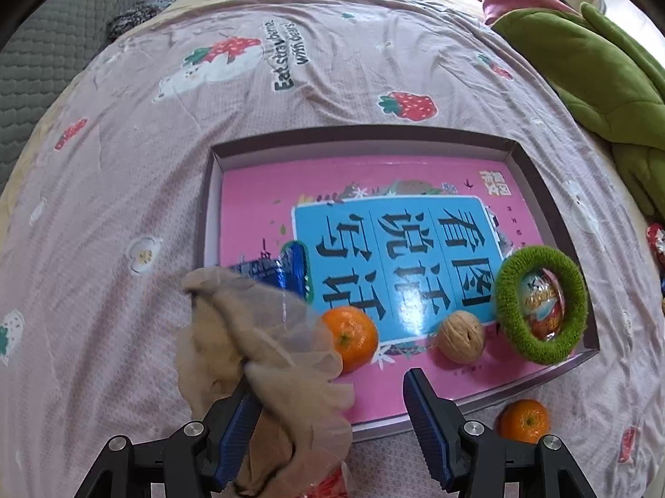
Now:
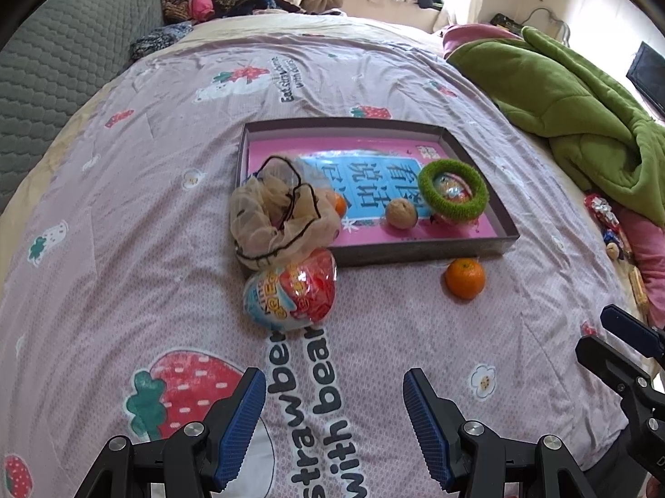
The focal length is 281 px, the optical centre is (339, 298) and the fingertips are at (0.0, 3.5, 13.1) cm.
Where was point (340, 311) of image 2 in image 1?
[361, 491]
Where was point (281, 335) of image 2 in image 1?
out of view
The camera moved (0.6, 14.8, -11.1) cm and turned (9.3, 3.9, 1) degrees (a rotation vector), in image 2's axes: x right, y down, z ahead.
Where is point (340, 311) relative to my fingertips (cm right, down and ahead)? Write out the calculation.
Match in image 1: (361, 491)
Lens distortion: too large to triangulate
Estimated depth ~ 25.2 cm
Right of the camera = (x - centre x) * depth / focal length = (340 - 339) * 25.2 / 281 = 0.1 cm
Down from the camera = (y - centre y) * depth / focal length = (311 - 298) * 25.2 / 281 = 1.2 cm
Offset = (right, down, depth) - fingertips = (0.1, 1.2, 25.2) - (0.0, 3.5, 13.1) = (0.1, -2.3, 12.1) cm
Between the fingers? no
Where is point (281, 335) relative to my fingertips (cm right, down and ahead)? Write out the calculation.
Match in image 1: out of view, so can't triangulate
Estimated depth ~ 23.4 cm
Right of the camera = (x - centre x) * depth / focal length = (281 - 339) * 23.4 / 281 = -4.8 cm
Down from the camera = (y - centre y) * depth / focal length = (335 - 298) * 23.4 / 281 = 3.1 cm
Offset = (right, down, depth) - fingertips = (-4.8, 3.1, 23.4) - (0.0, 3.5, 13.1) = (-4.8, -0.4, 10.3) cm
Between the fingers? no
